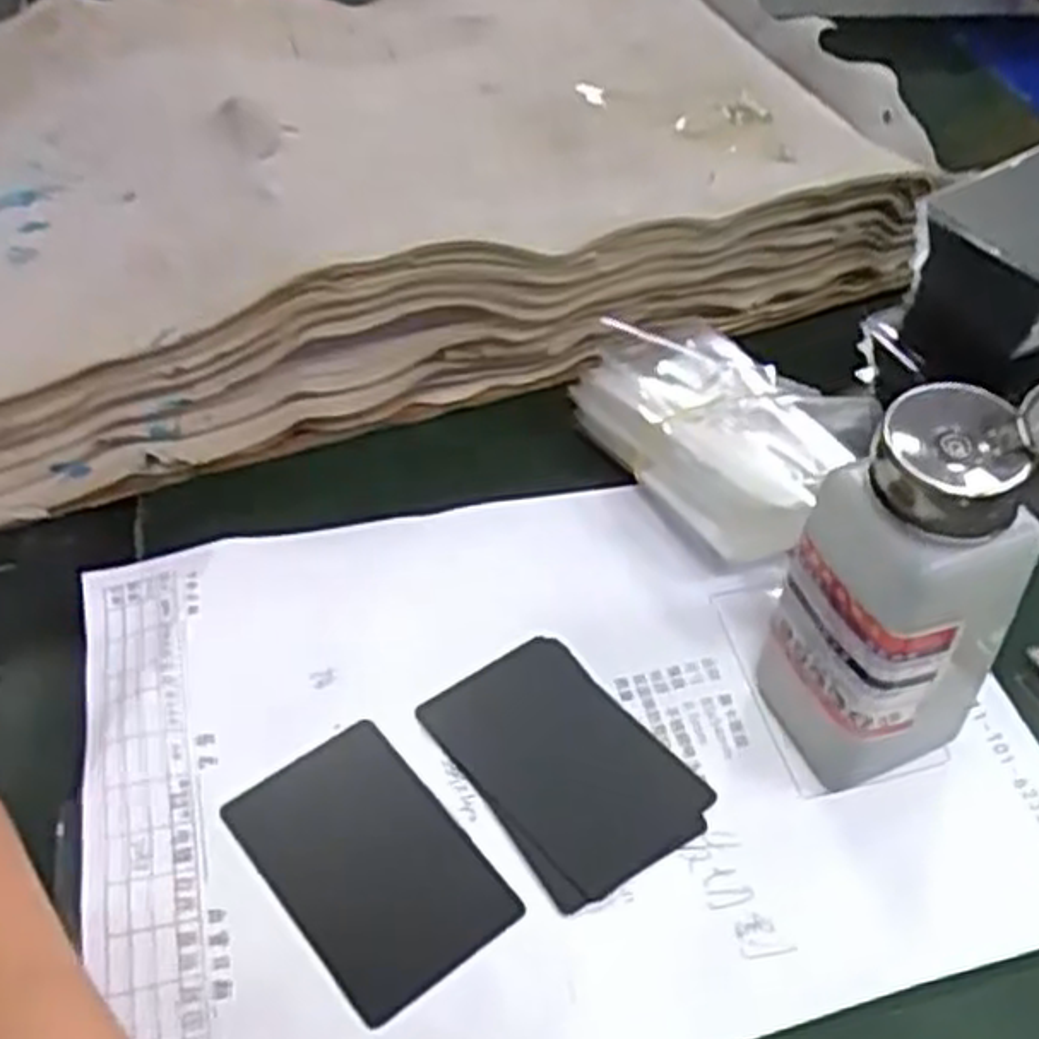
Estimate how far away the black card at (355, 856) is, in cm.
34.2
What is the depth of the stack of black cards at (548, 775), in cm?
36.9
